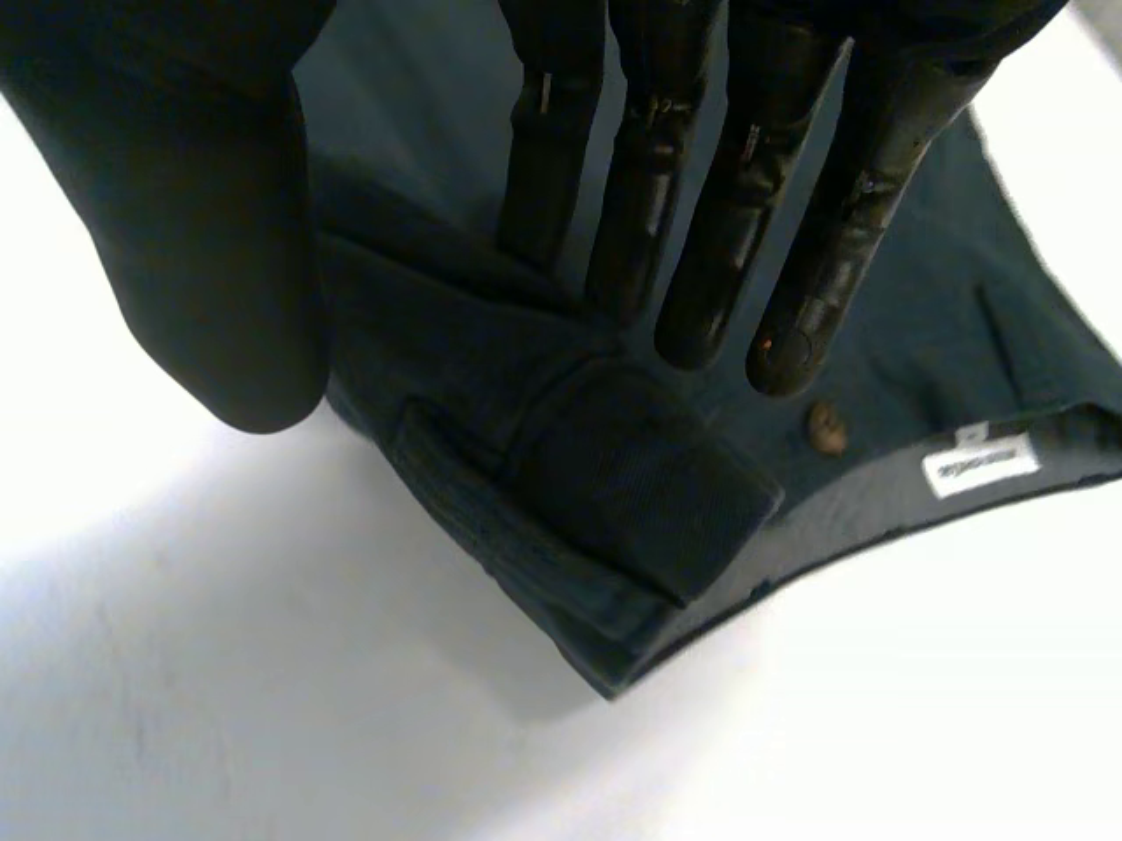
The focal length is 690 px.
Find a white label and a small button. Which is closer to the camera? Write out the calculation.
White label: at (984, 465), depth ~ 27.1 cm
Small button: at (819, 428), depth ~ 24.2 cm
Depths: 24.2 < 27.1
Closer: small button
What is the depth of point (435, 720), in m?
0.164
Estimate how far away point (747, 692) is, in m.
0.202
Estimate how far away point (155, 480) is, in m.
0.160
